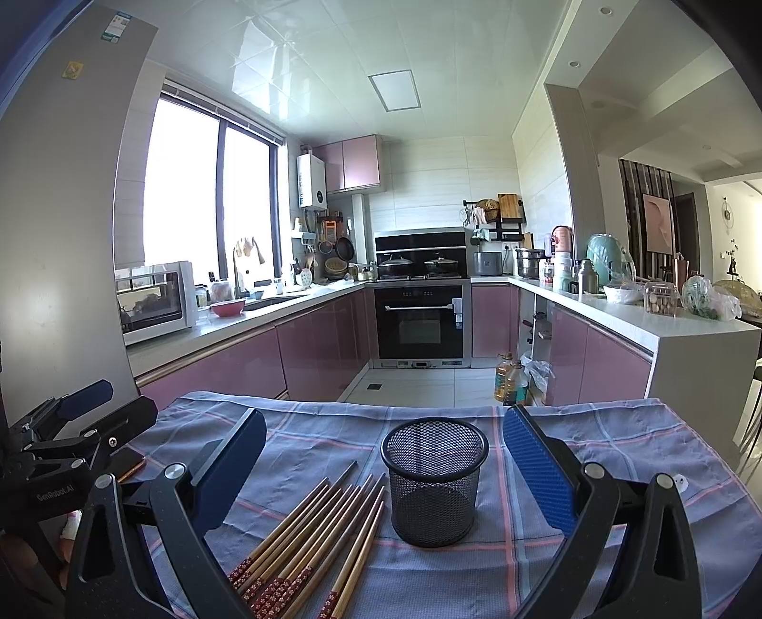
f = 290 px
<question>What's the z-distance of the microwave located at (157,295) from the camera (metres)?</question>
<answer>The estimated depth of the microwave located at (157,295) from the camera is 0.763 metres.</answer>
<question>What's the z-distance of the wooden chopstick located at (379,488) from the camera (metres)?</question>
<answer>The estimated depth of the wooden chopstick located at (379,488) from the camera is 0.295 metres.</answer>
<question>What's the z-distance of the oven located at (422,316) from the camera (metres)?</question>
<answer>The estimated depth of the oven located at (422,316) from the camera is 2.478 metres.</answer>
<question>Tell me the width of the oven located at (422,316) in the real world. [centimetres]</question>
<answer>The physical width of the oven located at (422,316) comes out to 83.0 centimetres.</answer>
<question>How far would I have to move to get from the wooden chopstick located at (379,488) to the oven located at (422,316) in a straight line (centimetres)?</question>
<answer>The segment joining the wooden chopstick located at (379,488) and the oven located at (422,316) has a length of 222.7 centimetres.</answer>
